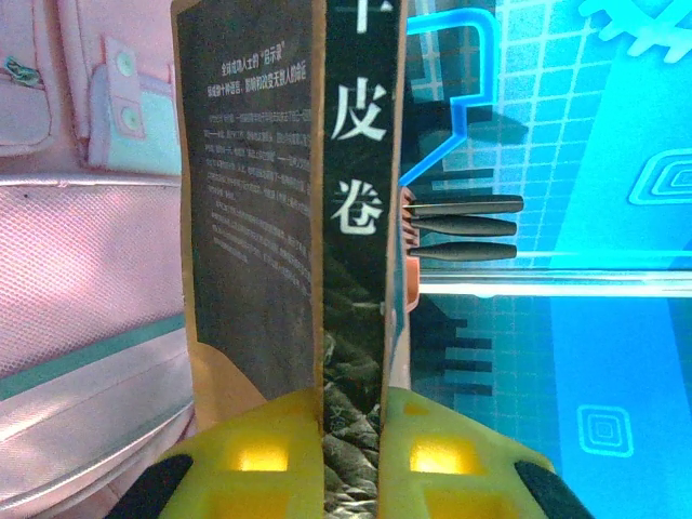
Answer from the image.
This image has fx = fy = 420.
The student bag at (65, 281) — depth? 213 millimetres
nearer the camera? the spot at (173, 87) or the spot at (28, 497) The spot at (28, 497)
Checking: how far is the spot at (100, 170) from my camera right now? 242 millimetres
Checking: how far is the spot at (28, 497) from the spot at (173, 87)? 264 millimetres
